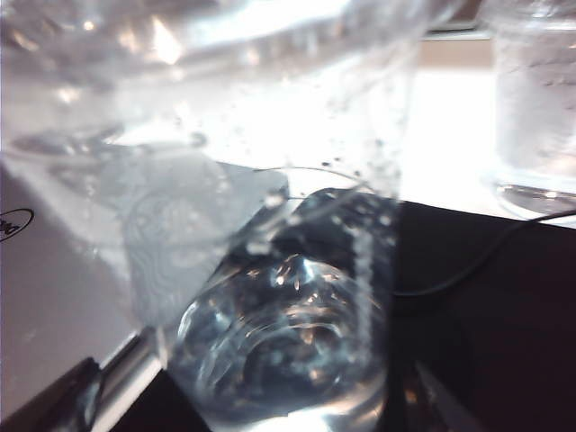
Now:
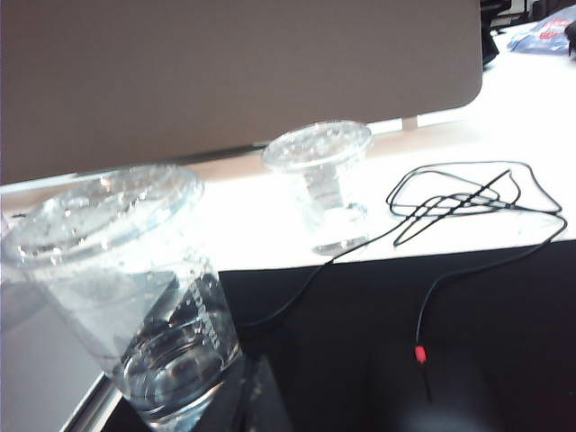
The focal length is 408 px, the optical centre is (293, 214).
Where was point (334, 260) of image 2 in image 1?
[544, 220]
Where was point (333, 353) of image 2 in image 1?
[548, 395]
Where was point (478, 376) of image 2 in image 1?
out of view
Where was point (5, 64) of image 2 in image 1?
out of view
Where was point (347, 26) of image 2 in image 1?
out of view
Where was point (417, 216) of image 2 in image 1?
out of view
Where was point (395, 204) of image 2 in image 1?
out of view
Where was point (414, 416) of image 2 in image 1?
out of view
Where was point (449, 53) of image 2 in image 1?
out of view
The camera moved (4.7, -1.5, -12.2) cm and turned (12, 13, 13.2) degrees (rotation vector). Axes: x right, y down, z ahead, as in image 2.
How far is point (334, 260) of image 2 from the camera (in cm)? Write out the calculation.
In image 1: (544, 220)
Lens distortion: small
Corrected for the turn = (544, 220) rotated by (-12, -13, -13.2) degrees = (437, 259)
Disparity in x = 437 − 334 = 103 px
Pixels from centre = 437 − 293 = 144 px
Depth = (focal length × move right − pixels from centre × move ahead) / disparity = (408 × 4.7 − 144 × (-12.2)) / 103 = (1917.6 − (-1756.8)) / 103 = 3674.4 / 103 = 35.7 cm
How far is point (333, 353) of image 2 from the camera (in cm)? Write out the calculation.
In image 1: (548, 395)
Lens distortion: small
Corrected for the turn = (548, 395) rotated by (-12, -13, -13.2) degrees = (494, 423)
Disparity in x = 494 − 333 = 161 px
Pixels from centre = 494 − 293 = 201 px
Depth = (focal length × move right − pixels from centre × move ahead) / disparity = (408 × 4.7 − 201 × (-12.2)) / 161 = (1917.6 − (-2452.2)) / 161 = 4369.8 / 161 = 27.1 cm
